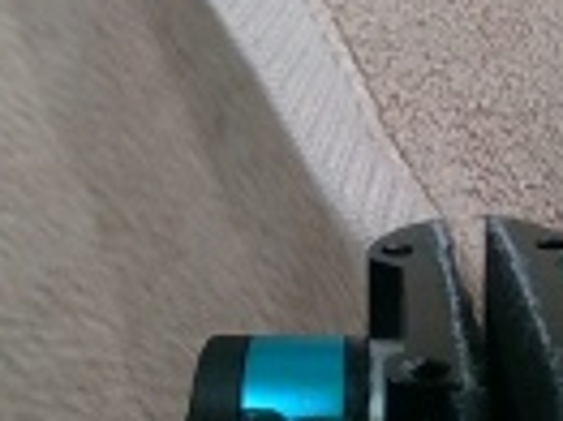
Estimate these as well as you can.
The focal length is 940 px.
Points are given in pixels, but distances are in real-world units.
Prompt: Measure how far point x=320, y=53 and point x=135, y=328 are from each other.
Response: About 2.4 in.

Prompt: Measure how far point x=393, y=131 and point x=363, y=23 are from each other.
Response: About 1.0 in.

Prompt: Measure how far point x=302, y=375 and point x=165, y=75 are from each other.
Response: About 4.8 in.

Prompt: Find the depth of point x=165, y=75.
Response: About 7.7 in.

